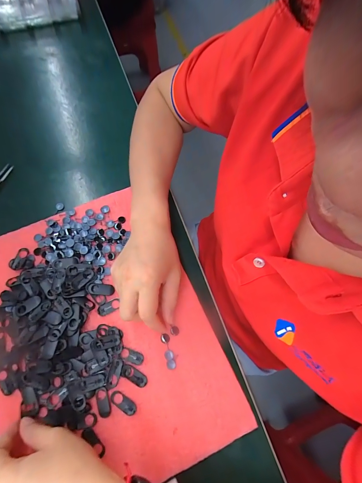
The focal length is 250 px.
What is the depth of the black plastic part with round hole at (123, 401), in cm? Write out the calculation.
Opposite edges: (111, 393), (135, 412)
Physical size ≈ 3.4 cm
Size in the image = √((135 - 111)² + (412 - 393)²) = 31 px
Depth = focal length · physical size / size in the image = 250 · 3.4 / 31 = 27.4 cm
